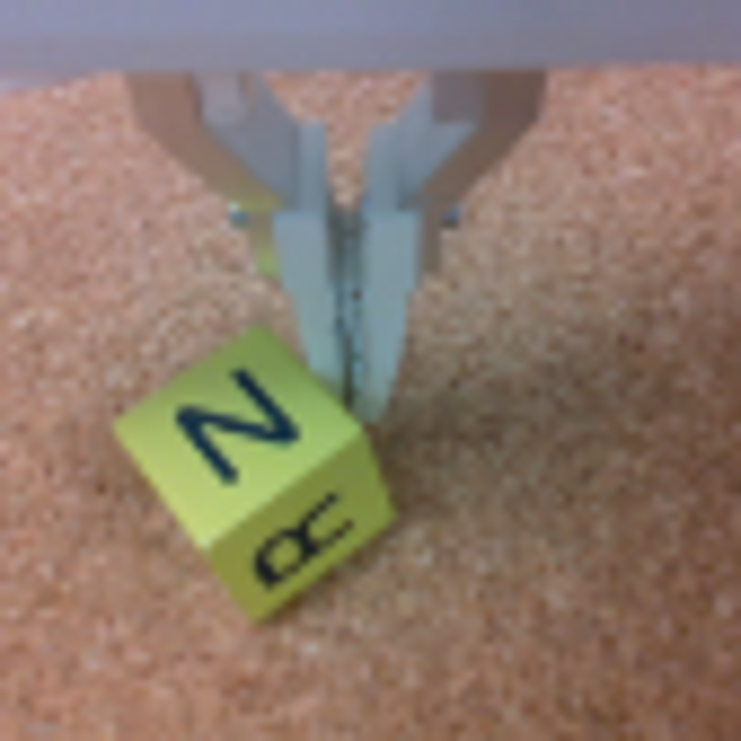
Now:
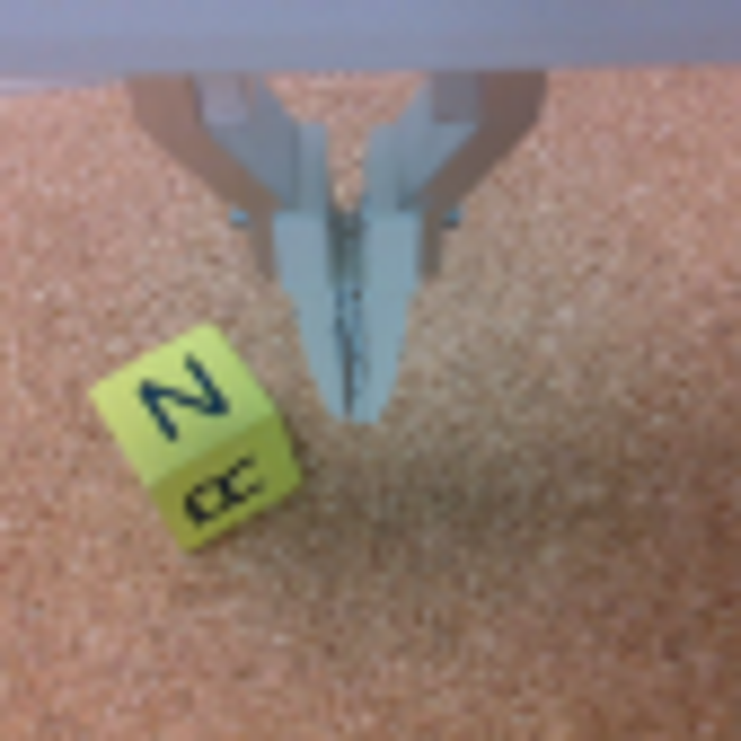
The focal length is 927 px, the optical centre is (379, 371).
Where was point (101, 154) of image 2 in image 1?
[82, 154]
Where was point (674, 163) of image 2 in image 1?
out of view
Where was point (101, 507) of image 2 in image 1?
[120, 581]
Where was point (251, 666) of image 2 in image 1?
out of view
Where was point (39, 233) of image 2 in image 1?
[15, 250]
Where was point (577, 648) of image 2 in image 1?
out of view
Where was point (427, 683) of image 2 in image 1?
out of view
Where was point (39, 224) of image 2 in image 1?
[14, 240]
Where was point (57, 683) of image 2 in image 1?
out of view
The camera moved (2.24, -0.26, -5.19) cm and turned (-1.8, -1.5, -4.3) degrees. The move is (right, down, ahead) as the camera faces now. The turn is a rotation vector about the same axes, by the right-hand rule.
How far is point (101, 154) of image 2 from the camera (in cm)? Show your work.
In image 1: (82, 154)
Lens distortion: small
Corrected for the turn = (82, 154) rotated by (1.8, 1.5, 4.3) degrees = (124, 104)
Disparity in y = 104 - 154 = -50 px
Pixels from centre = 104 - 371 = -267 px
Depth = (focal length * move down - pixels from centre * move ahead) / disparity = (927 * (-0.26) - (-267) * (-5.19)) / (-50) = (-241.02 - 1385.73) / (-50) = -1626.75 / (-50) = 32.5 cm
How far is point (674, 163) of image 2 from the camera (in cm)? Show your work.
In image 1: out of view, so can't triangulate
Estimated depth: about 28.7 cm
